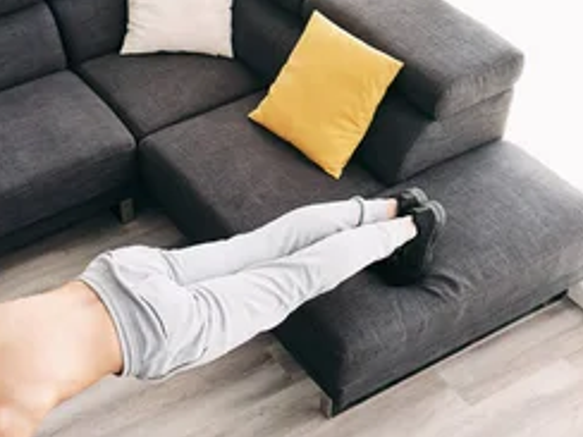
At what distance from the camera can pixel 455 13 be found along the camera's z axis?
3.44m

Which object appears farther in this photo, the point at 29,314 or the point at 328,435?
the point at 328,435

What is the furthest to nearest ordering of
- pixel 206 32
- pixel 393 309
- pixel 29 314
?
pixel 206 32, pixel 393 309, pixel 29 314

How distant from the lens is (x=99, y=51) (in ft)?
12.8

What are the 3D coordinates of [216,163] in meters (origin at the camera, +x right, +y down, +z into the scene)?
(-0.27, -0.19, 3.37)

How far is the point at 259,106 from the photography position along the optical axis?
11.6 feet

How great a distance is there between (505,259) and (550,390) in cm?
49

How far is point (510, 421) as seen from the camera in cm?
314

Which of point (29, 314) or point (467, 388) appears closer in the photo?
point (29, 314)

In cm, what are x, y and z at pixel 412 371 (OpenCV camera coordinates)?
(39, 51, 319)

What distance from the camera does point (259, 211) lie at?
10.5ft

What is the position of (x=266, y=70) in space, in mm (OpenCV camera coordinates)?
(-106, -570, 3772)

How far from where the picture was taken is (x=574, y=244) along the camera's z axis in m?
3.20

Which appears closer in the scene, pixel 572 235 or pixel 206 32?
pixel 572 235

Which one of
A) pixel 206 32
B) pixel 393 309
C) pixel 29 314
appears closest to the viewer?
pixel 29 314

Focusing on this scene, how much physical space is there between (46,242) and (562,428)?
1976 millimetres

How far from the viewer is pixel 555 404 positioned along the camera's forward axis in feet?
10.5

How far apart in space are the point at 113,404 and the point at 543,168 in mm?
1656

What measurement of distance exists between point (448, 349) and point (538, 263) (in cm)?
39

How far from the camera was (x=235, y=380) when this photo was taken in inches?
126

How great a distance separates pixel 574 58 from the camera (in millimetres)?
3490

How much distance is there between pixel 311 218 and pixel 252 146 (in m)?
0.56

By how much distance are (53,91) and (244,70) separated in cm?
76
